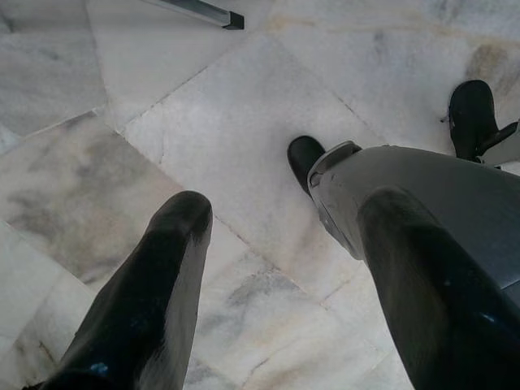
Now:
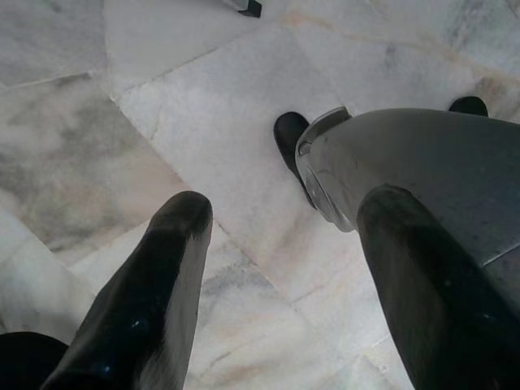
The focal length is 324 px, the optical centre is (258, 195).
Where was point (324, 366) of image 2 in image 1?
[364, 361]
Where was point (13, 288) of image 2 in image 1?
[56, 323]
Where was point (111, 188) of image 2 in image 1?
[130, 215]
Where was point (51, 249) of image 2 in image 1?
[84, 282]
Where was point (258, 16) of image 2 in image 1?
[242, 28]
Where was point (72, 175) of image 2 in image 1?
[92, 209]
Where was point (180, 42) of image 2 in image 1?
[172, 67]
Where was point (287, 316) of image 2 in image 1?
[318, 315]
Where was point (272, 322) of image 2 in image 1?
[305, 324]
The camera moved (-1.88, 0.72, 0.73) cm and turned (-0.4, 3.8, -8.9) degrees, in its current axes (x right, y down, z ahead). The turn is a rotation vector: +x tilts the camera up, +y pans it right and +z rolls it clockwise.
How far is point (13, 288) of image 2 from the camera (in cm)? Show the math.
In image 1: (56, 323)
Lens distortion: small
Without the rotation = (56, 323) rotated by (0.4, -3.8, 8.9) degrees = (7, 290)
Parallax in x = 7 - 13 = -6 px, too small to triangulate
Depth ~ 64.2 cm
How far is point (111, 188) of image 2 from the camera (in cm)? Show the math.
In image 1: (130, 215)
Lens distortion: small
Without the rotation = (130, 215) rotated by (0.4, -3.8, 8.9) degrees = (103, 191)
Parallax in x = 103 - 111 = -8 px, too small to triangulate
Depth ~ 59.5 cm
